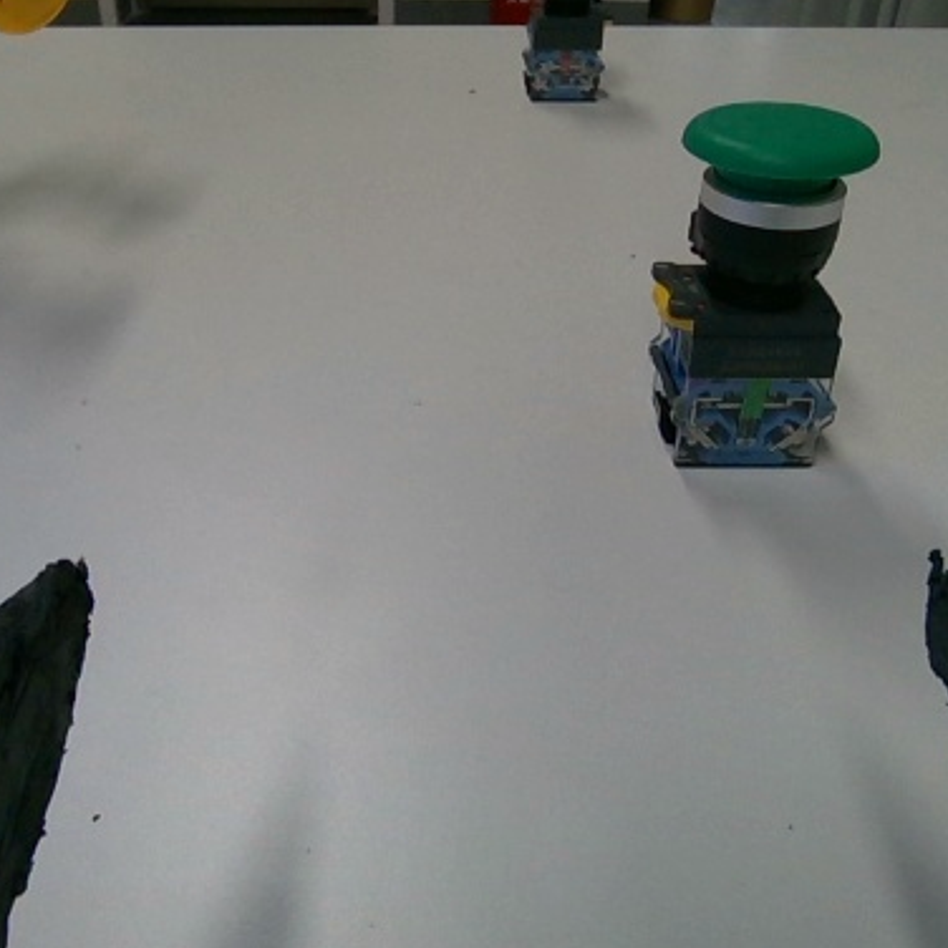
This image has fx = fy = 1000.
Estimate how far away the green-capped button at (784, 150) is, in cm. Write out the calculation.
Physical size ≈ 3.8 cm
Edges: (689, 150), (878, 150)
Size in the image = 878 − 689 = 189 px
Distance = focal length × physical size / size in the image = 1000 × 3.8 / 189 = 20.1 cm
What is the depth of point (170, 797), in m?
0.165
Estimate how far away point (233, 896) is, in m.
0.151
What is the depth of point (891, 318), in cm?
30.3
